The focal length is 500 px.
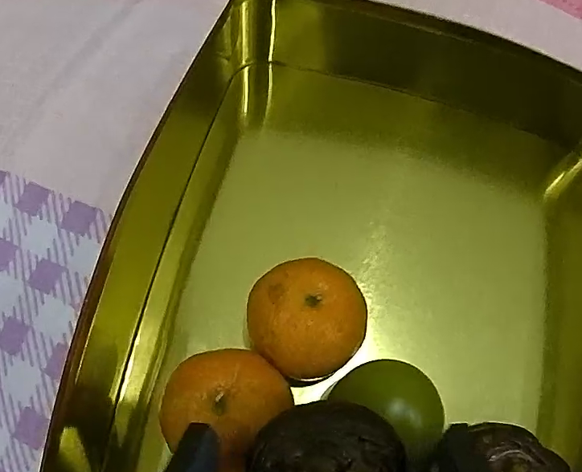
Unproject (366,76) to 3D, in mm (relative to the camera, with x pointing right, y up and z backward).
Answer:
(33, 73, -214)

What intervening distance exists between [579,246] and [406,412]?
0.400 ft

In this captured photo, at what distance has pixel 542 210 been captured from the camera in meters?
0.196

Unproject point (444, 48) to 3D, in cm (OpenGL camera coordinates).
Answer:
(6.1, 7.9, -18.7)

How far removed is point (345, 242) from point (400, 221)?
2.4 cm

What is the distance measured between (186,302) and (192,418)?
0.173 ft

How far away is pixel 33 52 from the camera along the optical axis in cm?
23.0

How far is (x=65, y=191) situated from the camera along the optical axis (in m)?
0.191

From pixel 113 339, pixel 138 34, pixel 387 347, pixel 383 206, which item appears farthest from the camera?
pixel 138 34

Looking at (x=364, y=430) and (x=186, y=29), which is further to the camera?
(x=186, y=29)

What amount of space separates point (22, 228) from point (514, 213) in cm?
20.5

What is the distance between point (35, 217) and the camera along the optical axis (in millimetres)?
186

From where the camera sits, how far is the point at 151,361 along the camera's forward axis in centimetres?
16.4

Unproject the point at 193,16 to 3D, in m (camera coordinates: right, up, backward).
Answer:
(-0.052, 0.116, -0.239)

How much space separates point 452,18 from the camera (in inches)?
9.90

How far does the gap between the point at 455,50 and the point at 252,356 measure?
143 mm

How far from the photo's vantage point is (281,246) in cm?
18.4

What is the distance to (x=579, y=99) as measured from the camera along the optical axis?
182 mm

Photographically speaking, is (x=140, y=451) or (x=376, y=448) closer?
(x=376, y=448)

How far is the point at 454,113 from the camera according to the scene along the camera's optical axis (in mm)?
214

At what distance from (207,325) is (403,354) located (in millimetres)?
70

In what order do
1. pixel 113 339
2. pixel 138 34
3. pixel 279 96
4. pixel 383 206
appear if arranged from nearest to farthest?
pixel 113 339
pixel 383 206
pixel 279 96
pixel 138 34

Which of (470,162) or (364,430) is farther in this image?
(470,162)
